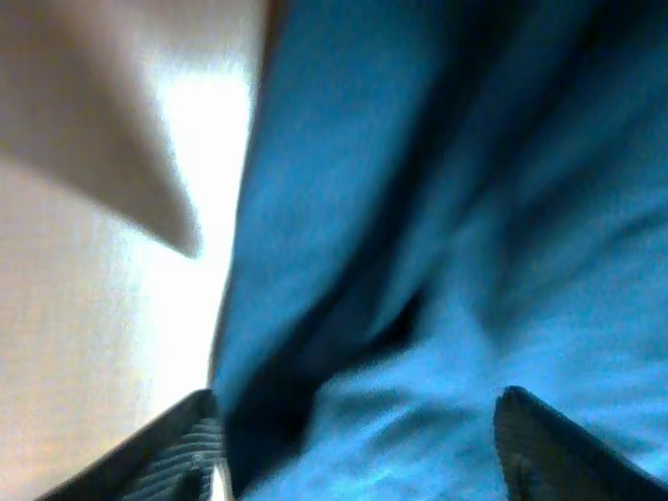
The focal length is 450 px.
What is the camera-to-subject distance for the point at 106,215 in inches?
3.80

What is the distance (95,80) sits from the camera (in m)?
0.08

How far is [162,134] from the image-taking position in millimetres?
88

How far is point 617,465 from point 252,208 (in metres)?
0.08

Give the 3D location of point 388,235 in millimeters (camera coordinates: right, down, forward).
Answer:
(14, -4, 110)

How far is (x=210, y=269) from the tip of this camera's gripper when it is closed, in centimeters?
4.8

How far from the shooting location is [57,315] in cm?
11.1

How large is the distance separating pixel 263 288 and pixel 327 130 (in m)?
0.04

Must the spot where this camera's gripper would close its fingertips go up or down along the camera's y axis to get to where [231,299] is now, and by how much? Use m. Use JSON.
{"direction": "up", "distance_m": 0.021}

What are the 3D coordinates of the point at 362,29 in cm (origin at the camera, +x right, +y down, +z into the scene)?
(0.5, -3.8, 7.8)

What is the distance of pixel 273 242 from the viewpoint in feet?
0.35

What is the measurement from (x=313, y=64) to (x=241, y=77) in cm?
1.4

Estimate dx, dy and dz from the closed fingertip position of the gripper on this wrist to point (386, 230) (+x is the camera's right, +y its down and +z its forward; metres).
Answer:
(0.008, -0.039, 0.013)

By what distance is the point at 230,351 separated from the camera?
129 millimetres

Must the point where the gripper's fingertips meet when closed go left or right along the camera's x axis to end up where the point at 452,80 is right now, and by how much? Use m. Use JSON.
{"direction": "right", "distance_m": 0.019}

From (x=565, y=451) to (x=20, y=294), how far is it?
115 mm

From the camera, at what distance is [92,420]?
0.462 ft

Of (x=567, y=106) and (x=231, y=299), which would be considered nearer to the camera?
(x=567, y=106)

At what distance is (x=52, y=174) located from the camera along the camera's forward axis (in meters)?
0.09

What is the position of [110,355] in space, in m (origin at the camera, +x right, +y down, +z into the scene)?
(-0.060, 0.028, 0.124)

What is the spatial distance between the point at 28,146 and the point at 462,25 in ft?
0.27

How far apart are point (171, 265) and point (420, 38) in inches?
2.89

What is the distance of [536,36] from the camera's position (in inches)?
3.29

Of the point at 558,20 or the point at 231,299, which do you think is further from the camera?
the point at 231,299
